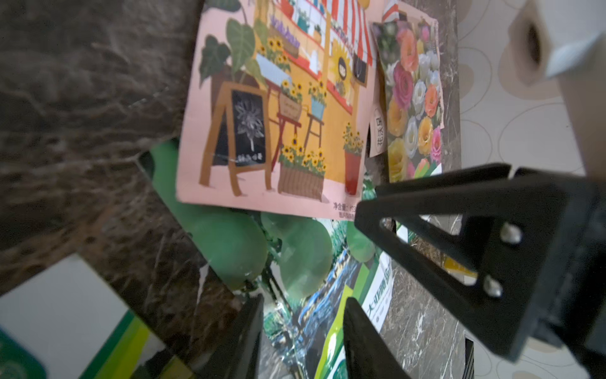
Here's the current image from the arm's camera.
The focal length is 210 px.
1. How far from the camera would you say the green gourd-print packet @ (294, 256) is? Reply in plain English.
It's 0.110 m away.
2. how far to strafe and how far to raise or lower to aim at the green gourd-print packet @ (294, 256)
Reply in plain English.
Approximately 0.003 m to the left and 0.009 m up.
